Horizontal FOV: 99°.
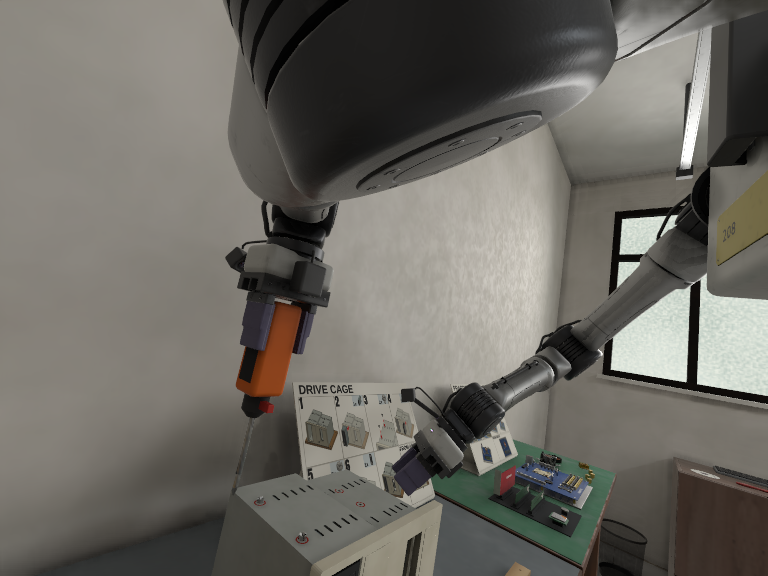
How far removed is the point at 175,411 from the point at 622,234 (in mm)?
3243

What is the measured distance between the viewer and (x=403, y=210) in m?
1.048

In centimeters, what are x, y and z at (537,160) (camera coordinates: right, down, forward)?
(101.3, -84.2, 215.6)

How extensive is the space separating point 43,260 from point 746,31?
2.957ft

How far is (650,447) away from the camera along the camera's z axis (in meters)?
2.272

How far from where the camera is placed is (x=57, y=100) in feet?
1.443

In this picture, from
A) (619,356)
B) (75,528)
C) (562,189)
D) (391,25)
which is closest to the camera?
(391,25)

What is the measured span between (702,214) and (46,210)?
93.5 cm

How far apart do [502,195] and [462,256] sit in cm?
55.4

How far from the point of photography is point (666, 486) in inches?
85.85

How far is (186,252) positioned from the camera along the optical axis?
569mm

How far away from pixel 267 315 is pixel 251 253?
0.075 metres

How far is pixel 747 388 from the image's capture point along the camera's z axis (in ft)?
6.878

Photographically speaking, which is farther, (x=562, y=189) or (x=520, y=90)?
(x=562, y=189)

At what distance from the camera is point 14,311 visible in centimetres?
41.9

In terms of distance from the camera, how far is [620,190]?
9.006 ft

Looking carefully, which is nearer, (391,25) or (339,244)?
(391,25)

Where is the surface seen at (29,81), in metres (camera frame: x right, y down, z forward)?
(-0.456, -0.265, 0.420)

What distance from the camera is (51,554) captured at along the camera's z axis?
17.92 inches

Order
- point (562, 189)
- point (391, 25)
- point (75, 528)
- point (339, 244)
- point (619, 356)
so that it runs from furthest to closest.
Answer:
point (562, 189) → point (619, 356) → point (339, 244) → point (75, 528) → point (391, 25)

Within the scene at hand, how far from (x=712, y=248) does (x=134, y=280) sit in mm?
855

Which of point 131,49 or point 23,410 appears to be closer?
point 23,410

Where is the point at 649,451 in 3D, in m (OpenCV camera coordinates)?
(1.846, 1.137, 2.270)
